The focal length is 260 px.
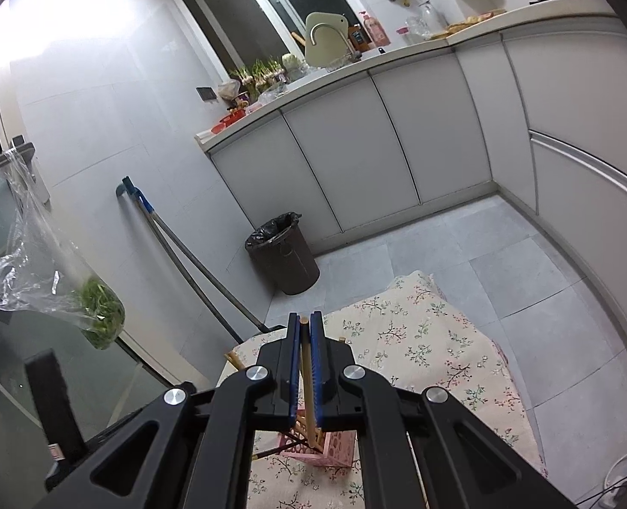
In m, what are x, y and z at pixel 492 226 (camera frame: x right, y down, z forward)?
(0.763, -0.119, 0.933)

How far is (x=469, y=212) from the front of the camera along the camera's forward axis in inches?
42.49

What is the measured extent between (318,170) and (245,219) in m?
0.438

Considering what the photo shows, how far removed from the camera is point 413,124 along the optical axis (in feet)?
3.156

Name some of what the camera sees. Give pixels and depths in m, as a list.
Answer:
- pink holder (336, 449): 0.274 m

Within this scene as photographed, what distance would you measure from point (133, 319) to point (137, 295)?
0.171 m

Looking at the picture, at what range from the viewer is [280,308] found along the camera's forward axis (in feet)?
3.901

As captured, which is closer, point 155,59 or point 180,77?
point 155,59

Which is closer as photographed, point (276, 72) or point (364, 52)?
point (364, 52)

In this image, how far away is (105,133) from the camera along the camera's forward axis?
1.914 feet

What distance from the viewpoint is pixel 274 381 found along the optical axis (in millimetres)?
77

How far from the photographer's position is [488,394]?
11.27 inches

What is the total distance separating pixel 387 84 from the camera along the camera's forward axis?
883 mm

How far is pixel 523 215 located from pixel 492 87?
1.834ft

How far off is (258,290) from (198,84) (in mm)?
1228

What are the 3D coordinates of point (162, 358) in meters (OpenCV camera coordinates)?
(-0.340, 0.237, 0.492)

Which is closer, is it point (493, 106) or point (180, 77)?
point (493, 106)

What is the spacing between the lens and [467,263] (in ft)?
2.826
